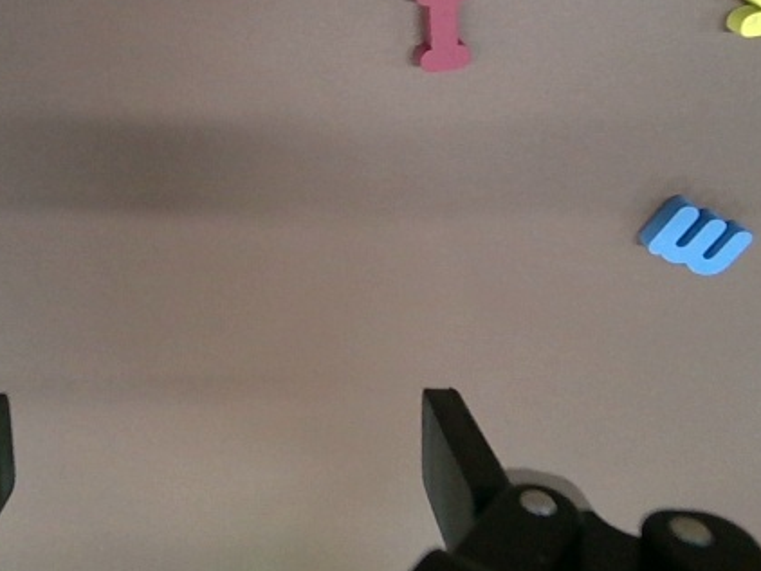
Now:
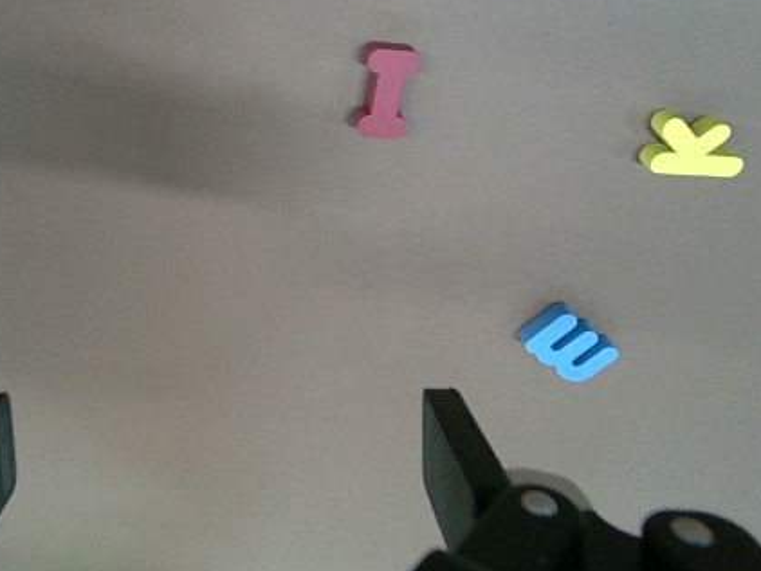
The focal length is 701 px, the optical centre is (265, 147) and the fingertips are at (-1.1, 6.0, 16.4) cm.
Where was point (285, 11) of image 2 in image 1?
out of view
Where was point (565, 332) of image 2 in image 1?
[688, 225]
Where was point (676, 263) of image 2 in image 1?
out of view
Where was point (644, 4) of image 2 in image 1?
out of view
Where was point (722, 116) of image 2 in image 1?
out of view
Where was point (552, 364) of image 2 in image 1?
[682, 262]
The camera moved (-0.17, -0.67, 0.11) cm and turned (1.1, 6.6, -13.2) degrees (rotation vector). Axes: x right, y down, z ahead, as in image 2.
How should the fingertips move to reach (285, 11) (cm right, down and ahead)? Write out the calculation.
Same point in image 1: out of view, so can't triangulate
Depth ~ 22.2 cm
Right of the camera = (x - centre x) * depth / focal length = (285 - 265) * 22.2 / 701 = 0.6 cm
Down from the camera = (y - centre y) * depth / focal length = (11 - 147) * 22.2 / 701 = -4.3 cm
From the fingertips = (right, down, depth) - fingertips = (0.6, -4.3, 22.2) - (-1.1, 6.0, 16.4) = (1.7, -10.3, 5.8) cm
Is that point where the fingertips would close? no
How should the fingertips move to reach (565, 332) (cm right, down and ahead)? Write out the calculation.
Same point in image 1: (688, 225)
Lens distortion: small
Without the rotation = (688, 225) rotated by (-1.1, -6.6, 13.2) degrees = (558, 314)
Disparity in y = 314 - 332 = -18 px
Pixels from centre = 314 - 147 = 167 px
Depth = (focal length * move down - pixels from centre * move ahead) / disparity = (701 * (-0.67) - 167 * 0.11) / (-18) = (-469.67 - 18.37) / (-18) = -488.04 / (-18) = 27.1 cm
Right of the camera = (x - centre x) * depth / focal length = (565 - 265) * 27.1 / 701 = 11.6 cm
Down from the camera = (y - centre y) * depth / focal length = (332 - 147) * 27.1 / 701 = 7.2 cm
From the fingertips = (right, down, depth) - fingertips = (11.6, 7.2, 27.1) - (-1.1, 6.0, 16.4) = (12.7, 1.2, 10.7) cm
Is that point where the fingertips would close? no
